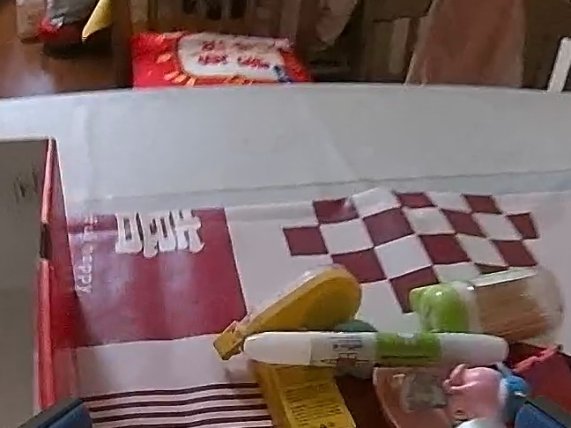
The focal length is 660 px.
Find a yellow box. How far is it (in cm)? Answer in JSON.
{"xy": [314, 424], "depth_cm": 31.3}
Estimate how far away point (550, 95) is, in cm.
74.6
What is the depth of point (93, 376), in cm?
35.5
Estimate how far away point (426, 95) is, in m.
0.693
